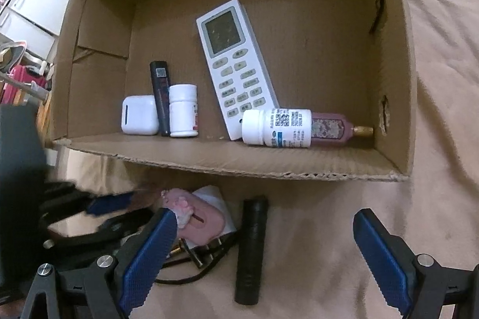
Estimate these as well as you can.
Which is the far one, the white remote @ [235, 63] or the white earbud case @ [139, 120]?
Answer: That's the white earbud case.
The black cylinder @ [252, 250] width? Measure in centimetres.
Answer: Around 2.0 centimetres, I'd say.
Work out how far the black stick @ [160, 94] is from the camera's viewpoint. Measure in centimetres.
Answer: Roughly 21.4 centimetres from the viewpoint.
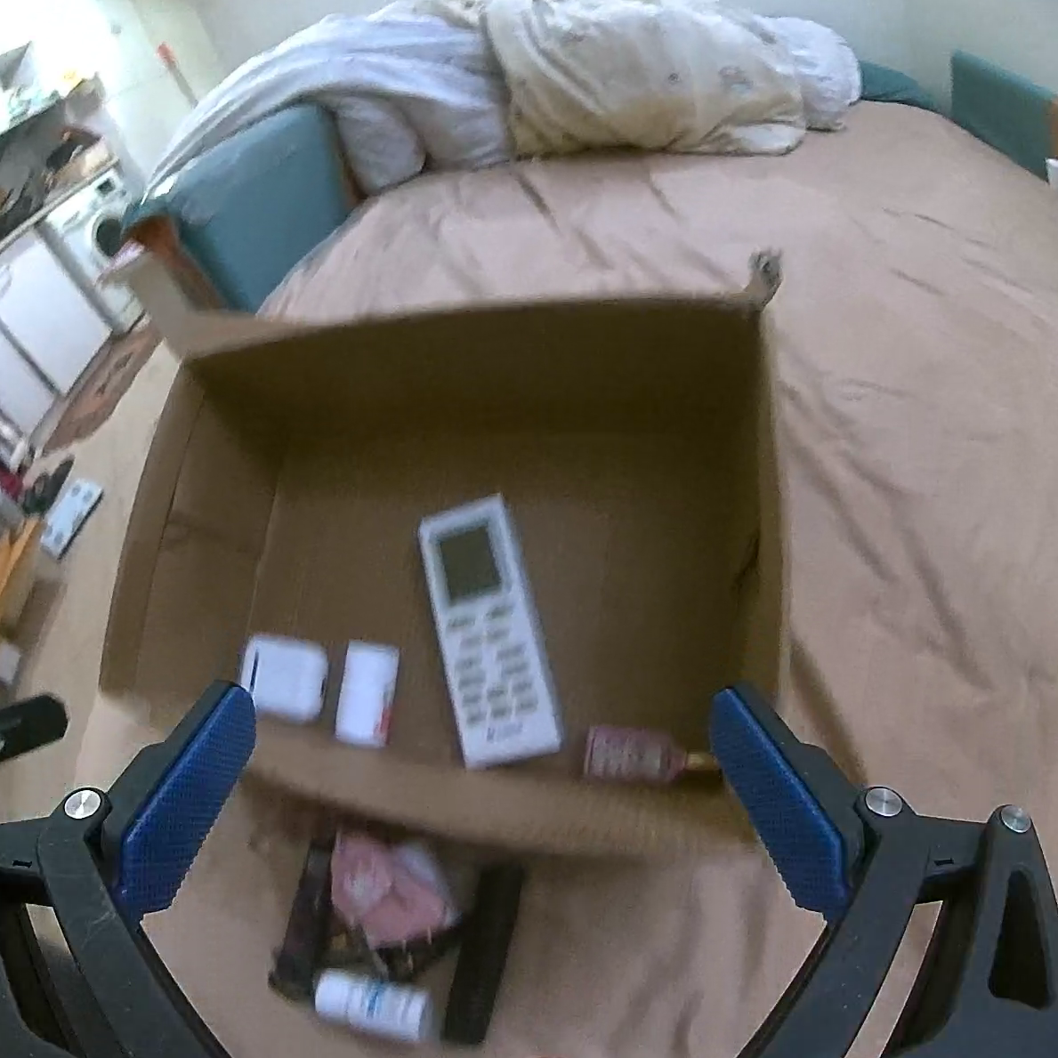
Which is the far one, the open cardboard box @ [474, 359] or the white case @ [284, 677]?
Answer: That's the white case.
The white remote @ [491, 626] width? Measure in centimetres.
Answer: Around 4.8 centimetres, I'd say.
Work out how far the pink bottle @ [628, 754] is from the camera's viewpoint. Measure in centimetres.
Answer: Roughly 21.5 centimetres from the viewpoint.
